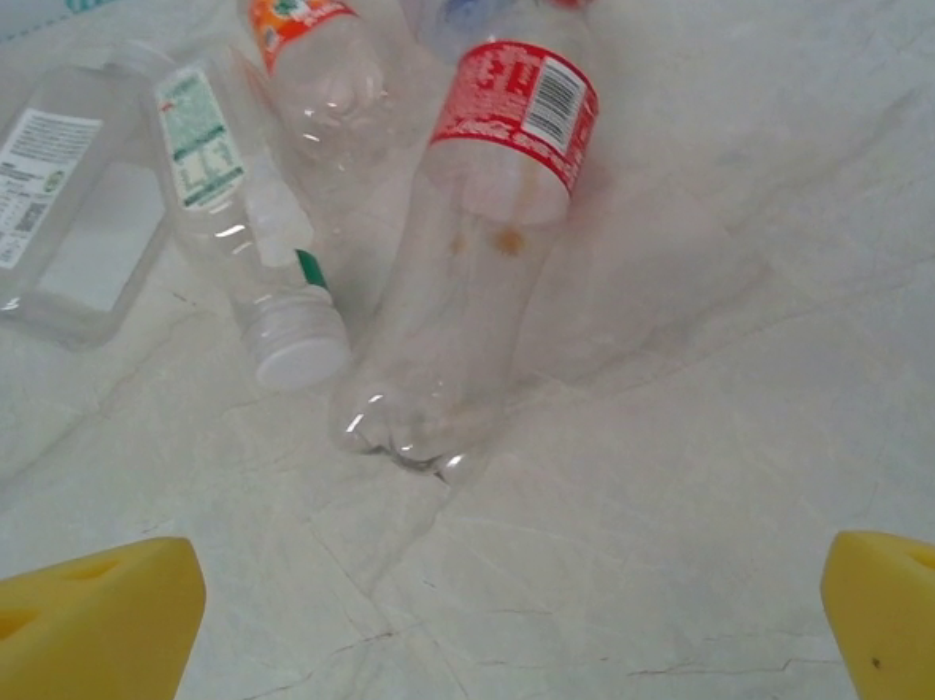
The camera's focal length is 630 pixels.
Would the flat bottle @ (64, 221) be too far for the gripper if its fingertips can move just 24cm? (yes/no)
yes
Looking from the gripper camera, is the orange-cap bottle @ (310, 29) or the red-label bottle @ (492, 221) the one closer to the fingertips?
red-label bottle
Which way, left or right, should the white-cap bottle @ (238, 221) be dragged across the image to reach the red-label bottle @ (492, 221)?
right
